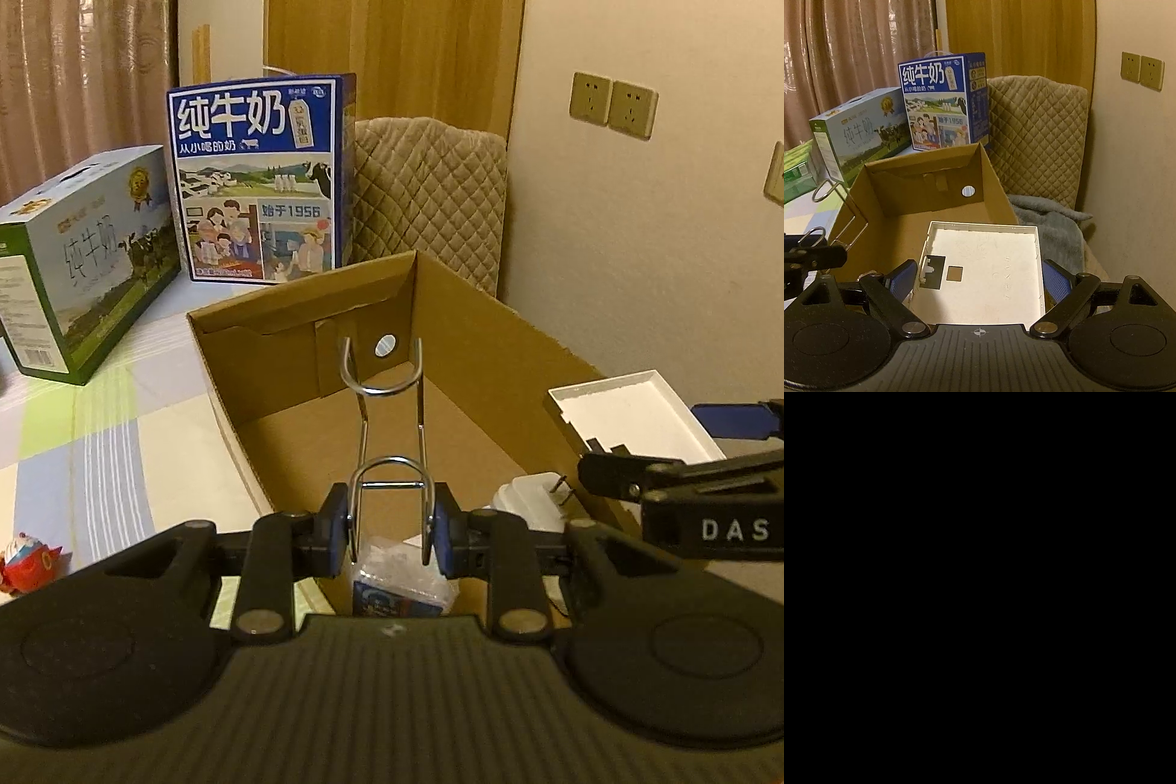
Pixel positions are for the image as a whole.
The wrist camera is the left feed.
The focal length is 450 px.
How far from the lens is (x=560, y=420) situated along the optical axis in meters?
0.20

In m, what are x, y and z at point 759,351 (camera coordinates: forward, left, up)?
(0.529, -0.574, 0.060)

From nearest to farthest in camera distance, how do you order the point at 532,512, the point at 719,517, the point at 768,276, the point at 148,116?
the point at 719,517 → the point at 532,512 → the point at 768,276 → the point at 148,116

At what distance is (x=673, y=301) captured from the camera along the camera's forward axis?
0.65m

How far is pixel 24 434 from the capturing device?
361 mm

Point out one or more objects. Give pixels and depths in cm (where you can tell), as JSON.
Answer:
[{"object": "plug", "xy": [529, 501], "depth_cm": 30.0}, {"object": "toy", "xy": [22, 564]}, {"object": "bed", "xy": [121, 422], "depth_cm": 39.0}, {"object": "wire rack", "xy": [390, 434]}, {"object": "packet", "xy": [399, 582], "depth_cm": 20.8}, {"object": "open box", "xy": [309, 313], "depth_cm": 36.2}]

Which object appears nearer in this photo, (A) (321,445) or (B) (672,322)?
(A) (321,445)

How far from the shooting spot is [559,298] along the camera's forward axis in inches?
33.93

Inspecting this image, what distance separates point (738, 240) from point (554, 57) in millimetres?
463

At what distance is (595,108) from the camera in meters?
0.61

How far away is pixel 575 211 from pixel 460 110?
0.28 metres

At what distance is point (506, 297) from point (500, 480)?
70.7 centimetres

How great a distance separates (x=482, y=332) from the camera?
0.36 m

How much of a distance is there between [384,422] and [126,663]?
369 millimetres

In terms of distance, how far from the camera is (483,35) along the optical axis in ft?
2.00

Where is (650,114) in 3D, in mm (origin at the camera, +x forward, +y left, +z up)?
(534, -415, 444)

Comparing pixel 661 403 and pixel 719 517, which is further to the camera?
pixel 661 403

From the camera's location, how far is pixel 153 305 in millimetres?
545
